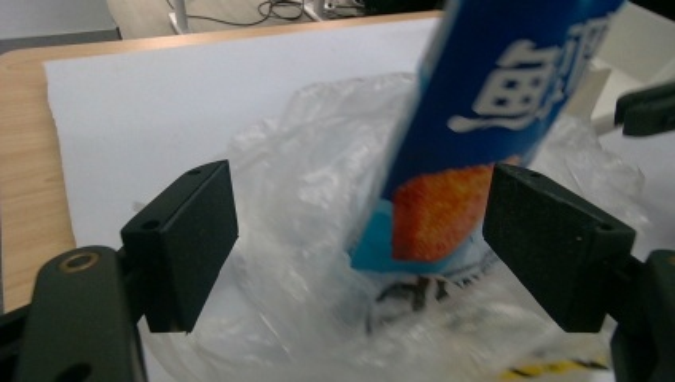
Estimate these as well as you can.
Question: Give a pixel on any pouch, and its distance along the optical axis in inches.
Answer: (492,96), 5.1 inches

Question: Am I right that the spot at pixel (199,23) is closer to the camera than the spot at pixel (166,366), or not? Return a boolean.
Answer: false

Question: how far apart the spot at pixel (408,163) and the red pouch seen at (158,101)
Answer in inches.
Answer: not in the image

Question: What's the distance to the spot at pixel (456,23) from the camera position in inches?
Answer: 4.2 inches

